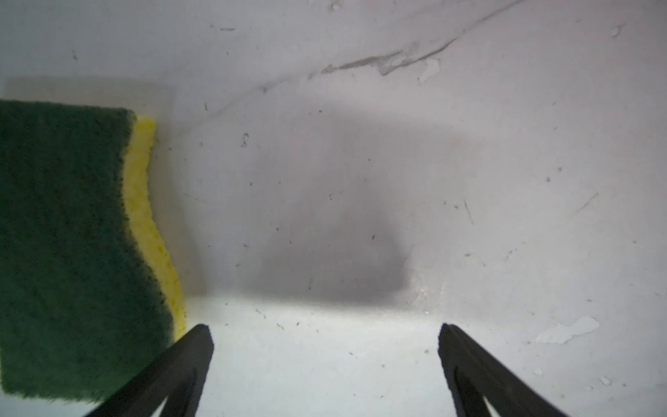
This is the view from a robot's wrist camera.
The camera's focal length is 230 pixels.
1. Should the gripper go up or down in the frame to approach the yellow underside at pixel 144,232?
up
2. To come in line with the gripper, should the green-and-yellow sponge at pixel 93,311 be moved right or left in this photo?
right
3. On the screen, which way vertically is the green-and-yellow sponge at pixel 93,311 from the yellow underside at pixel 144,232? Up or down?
down
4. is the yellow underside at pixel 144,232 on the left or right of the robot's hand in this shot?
left
